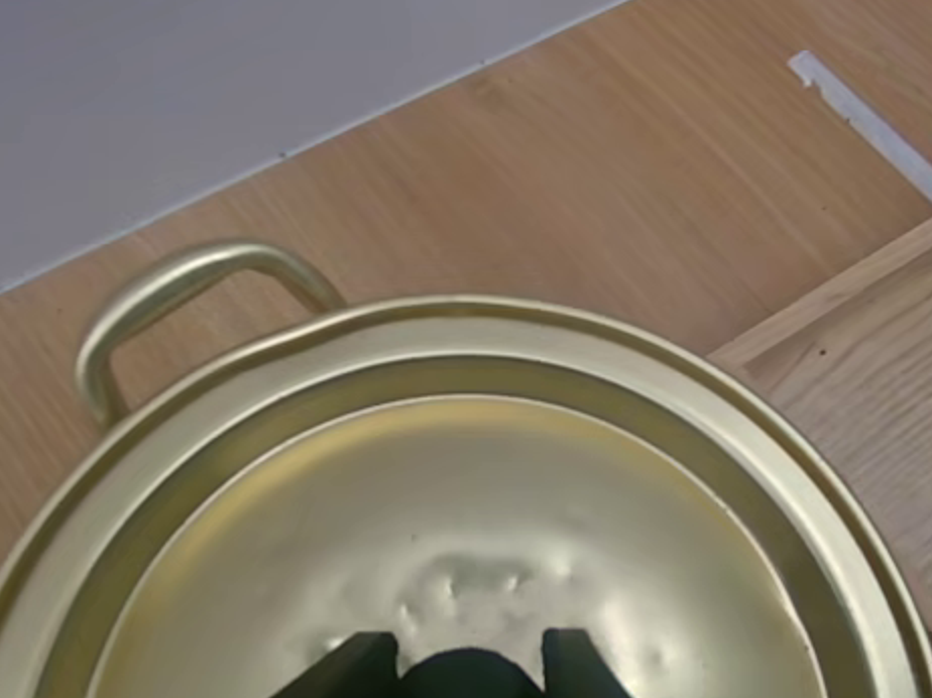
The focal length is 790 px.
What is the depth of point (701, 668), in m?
0.142
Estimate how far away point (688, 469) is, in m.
0.158
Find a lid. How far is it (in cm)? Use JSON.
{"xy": [467, 469], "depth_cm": 15.0}
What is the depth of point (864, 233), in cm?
27.2
